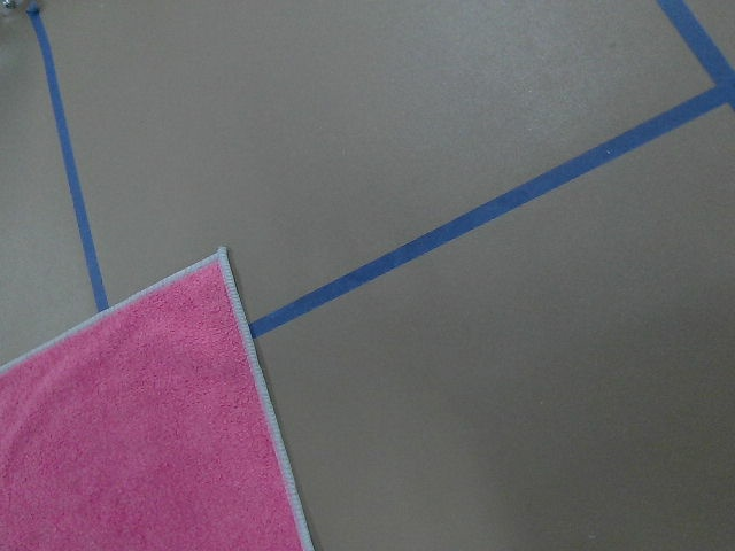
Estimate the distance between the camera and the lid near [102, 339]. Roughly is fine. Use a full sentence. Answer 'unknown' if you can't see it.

unknown

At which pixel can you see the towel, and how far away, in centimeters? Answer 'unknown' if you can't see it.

[126, 436], 35 centimetres

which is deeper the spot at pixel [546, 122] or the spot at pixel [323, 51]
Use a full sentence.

Seen from the camera, of the spot at pixel [546, 122] and the spot at pixel [323, 51] the further one is the spot at pixel [323, 51].

